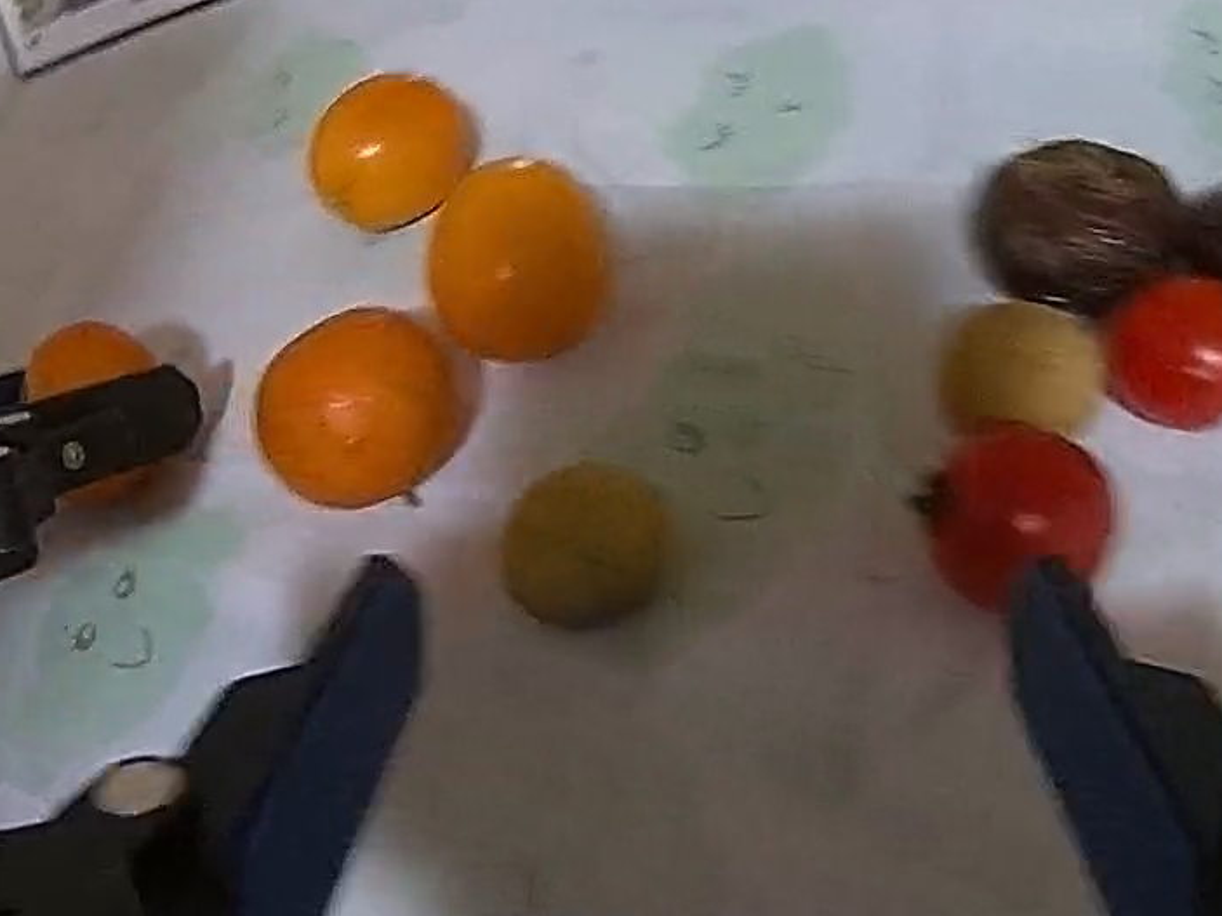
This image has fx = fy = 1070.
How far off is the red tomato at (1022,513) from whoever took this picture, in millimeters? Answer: approximately 145 millimeters
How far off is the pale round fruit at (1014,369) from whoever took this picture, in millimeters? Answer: approximately 167 millimeters
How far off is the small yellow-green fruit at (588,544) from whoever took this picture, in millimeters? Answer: approximately 160 millimeters
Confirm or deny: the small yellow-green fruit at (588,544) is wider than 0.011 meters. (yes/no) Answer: yes
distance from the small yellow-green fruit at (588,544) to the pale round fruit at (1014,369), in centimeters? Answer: approximately 7.3 centimeters
